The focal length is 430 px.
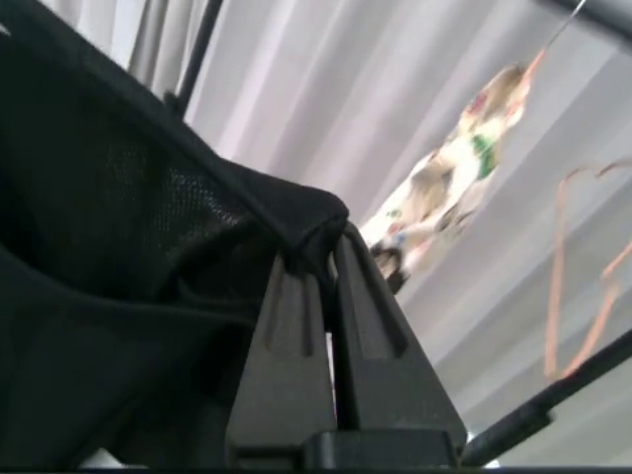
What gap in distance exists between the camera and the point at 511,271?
4.056ft

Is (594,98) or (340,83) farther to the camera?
(340,83)

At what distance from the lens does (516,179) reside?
116.5 cm

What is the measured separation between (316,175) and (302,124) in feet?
0.59

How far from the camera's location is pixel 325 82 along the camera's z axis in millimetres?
1353

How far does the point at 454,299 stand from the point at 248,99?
979 mm

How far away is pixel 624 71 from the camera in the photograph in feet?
3.28

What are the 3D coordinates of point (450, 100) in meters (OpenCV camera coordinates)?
(0.362, -0.370, 1.186)

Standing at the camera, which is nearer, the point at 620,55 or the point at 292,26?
the point at 620,55

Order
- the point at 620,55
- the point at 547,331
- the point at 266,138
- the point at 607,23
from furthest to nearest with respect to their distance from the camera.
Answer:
the point at 266,138, the point at 547,331, the point at 620,55, the point at 607,23

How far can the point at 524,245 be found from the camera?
1201mm

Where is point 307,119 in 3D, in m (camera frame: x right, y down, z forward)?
(-0.032, -0.395, 1.426)

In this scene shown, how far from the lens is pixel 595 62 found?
1015 mm

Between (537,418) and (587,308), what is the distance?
74.7cm

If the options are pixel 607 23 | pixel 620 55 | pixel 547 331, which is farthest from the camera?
pixel 547 331

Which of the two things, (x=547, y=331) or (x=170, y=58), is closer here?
(x=547, y=331)

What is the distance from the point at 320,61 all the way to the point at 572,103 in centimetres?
69.6

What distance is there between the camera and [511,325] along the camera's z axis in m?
1.26

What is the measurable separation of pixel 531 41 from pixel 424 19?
0.27 metres

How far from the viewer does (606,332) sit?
1143 mm

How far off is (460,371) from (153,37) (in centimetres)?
166.9

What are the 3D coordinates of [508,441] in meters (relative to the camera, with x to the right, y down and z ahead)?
(0.245, 0.261, 0.563)

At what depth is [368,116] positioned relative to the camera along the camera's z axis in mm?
1324
